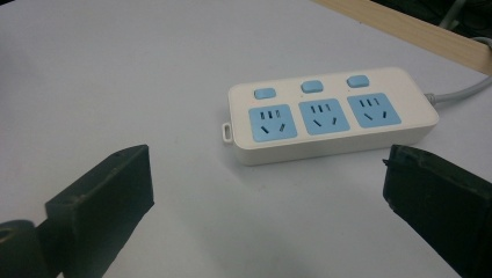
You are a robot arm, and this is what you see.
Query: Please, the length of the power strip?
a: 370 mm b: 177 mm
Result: b
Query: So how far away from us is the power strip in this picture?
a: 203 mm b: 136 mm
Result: a
